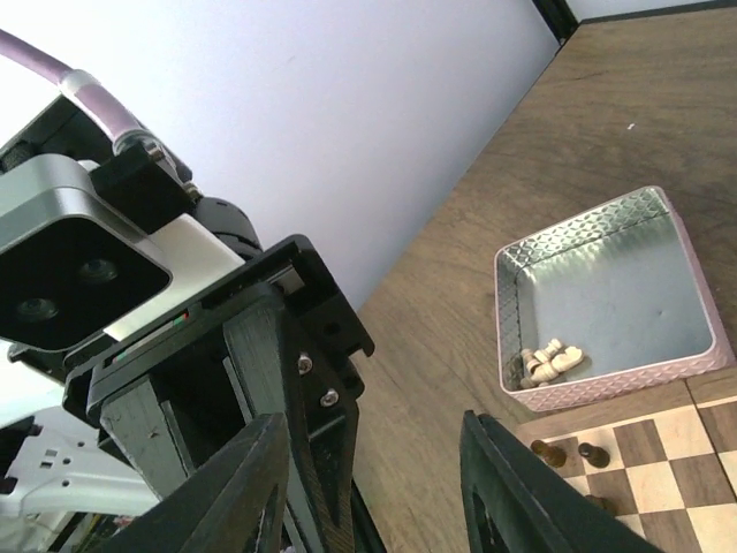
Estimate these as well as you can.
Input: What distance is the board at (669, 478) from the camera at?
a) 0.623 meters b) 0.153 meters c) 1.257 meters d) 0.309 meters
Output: d) 0.309 meters
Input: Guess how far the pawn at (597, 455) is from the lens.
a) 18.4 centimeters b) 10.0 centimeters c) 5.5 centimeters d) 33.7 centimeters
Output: d) 33.7 centimeters
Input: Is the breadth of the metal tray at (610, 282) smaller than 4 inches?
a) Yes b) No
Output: b) No
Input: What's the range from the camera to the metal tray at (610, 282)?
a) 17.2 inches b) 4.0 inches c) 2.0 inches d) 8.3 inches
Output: a) 17.2 inches
